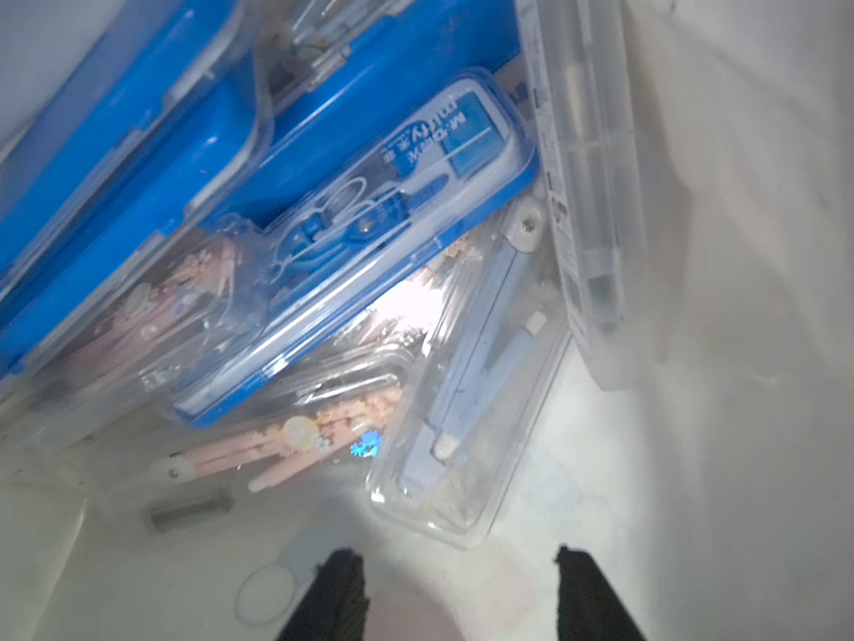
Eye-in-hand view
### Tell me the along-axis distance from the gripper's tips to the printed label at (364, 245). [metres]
0.101 meters.

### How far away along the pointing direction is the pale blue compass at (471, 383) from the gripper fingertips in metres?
0.095 meters.

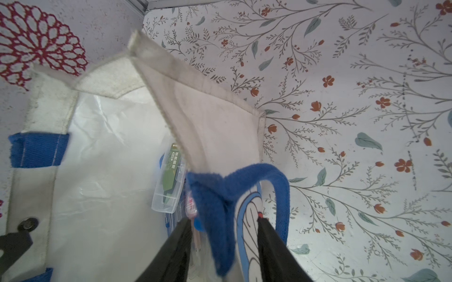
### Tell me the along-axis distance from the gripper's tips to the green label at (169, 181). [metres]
0.130 meters.

